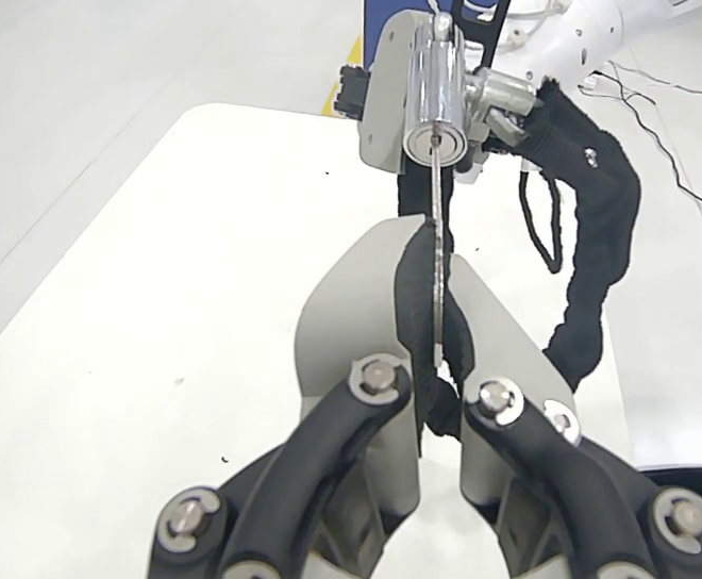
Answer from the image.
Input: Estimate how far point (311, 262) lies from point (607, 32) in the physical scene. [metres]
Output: 0.375m
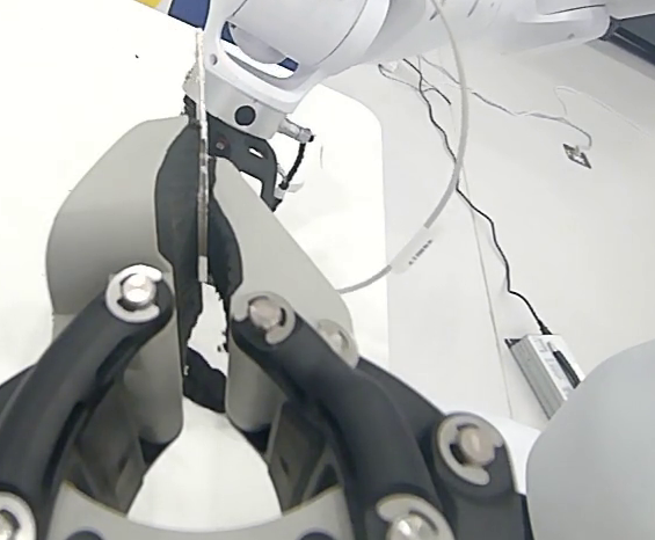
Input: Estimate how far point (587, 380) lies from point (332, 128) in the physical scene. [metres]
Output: 0.396m
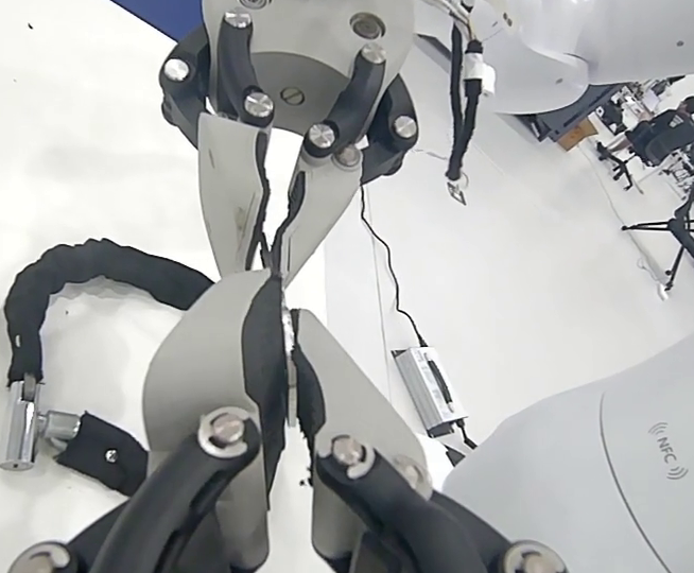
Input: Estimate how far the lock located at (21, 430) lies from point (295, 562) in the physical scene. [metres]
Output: 0.197m
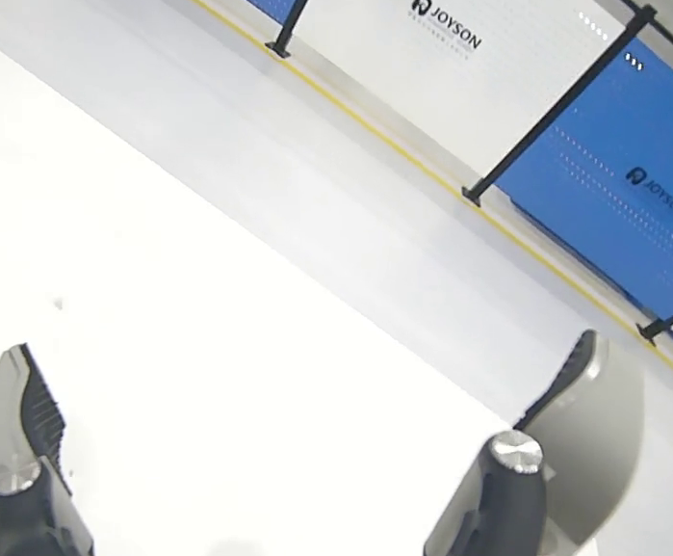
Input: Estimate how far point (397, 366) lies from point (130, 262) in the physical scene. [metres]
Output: 0.240m
